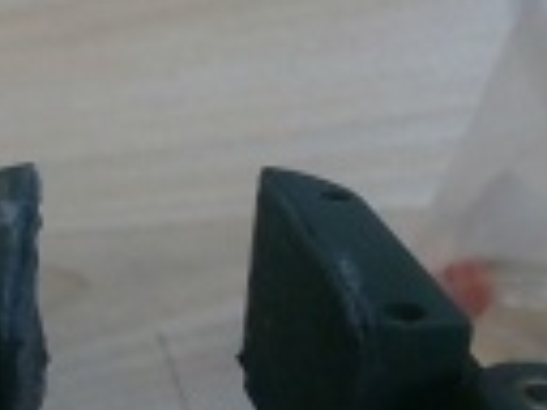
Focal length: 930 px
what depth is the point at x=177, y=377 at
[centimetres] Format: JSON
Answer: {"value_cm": 14.8}
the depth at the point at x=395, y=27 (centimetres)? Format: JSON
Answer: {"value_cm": 21.1}
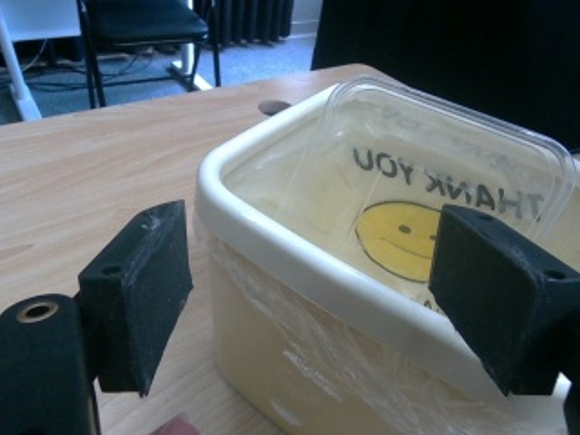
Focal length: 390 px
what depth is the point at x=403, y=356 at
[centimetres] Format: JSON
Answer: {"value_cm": 12.2}
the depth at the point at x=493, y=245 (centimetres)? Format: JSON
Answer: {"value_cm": 8.0}
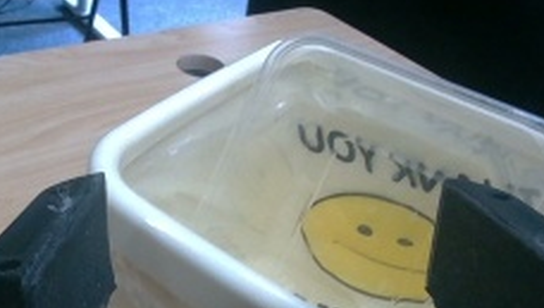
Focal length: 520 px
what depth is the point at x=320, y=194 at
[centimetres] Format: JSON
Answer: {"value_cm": 28.7}
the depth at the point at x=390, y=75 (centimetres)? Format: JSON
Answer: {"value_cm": 24.7}
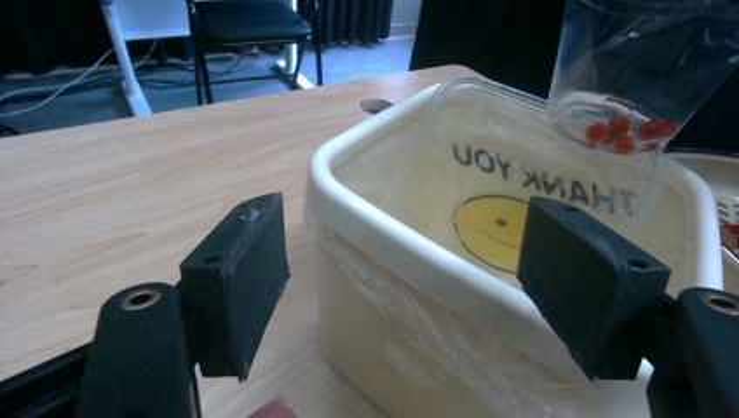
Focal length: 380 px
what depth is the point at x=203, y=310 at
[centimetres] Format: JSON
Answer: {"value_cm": 7.0}
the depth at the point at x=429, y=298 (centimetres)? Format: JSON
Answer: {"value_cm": 13.7}
